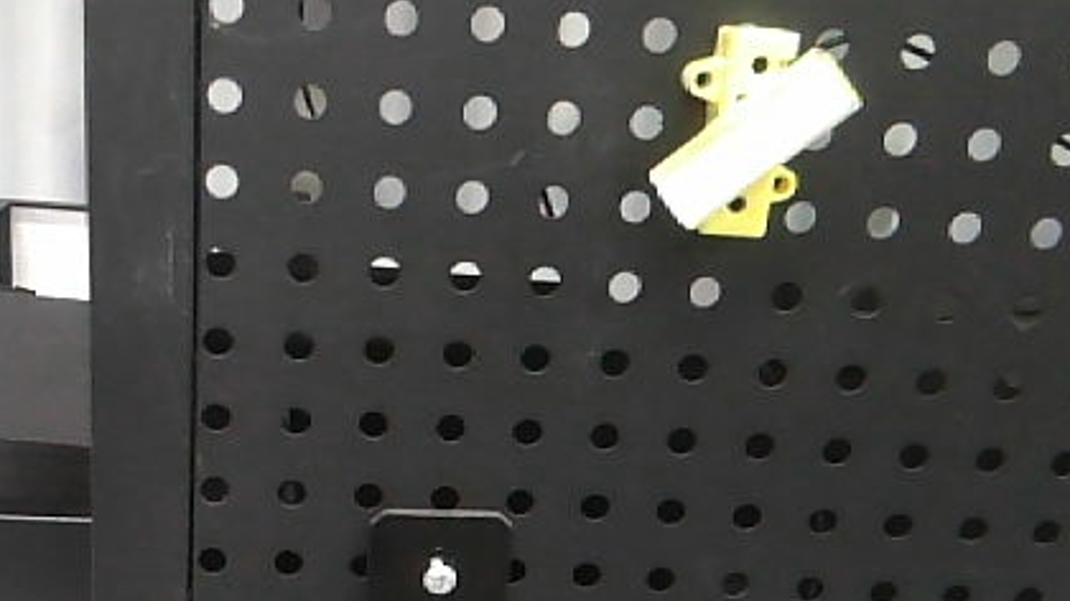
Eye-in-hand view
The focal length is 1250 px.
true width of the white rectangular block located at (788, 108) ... 13 millimeters
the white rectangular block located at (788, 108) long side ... 37 millimeters
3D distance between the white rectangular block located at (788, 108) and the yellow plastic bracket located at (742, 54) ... 15 millimeters
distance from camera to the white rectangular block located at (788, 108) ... 218 millimeters
